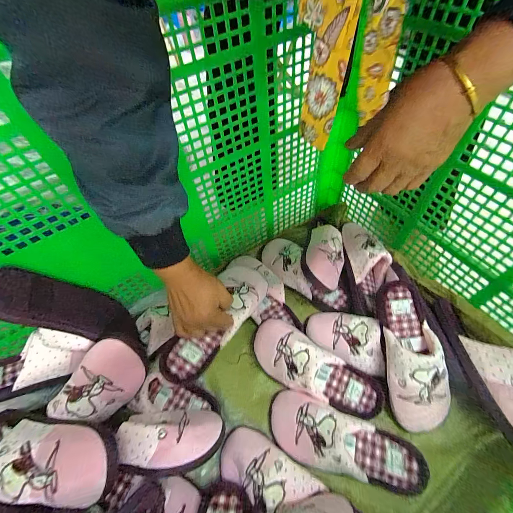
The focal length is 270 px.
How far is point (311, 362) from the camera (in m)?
0.434
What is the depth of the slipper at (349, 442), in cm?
41.9
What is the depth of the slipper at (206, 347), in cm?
45.9
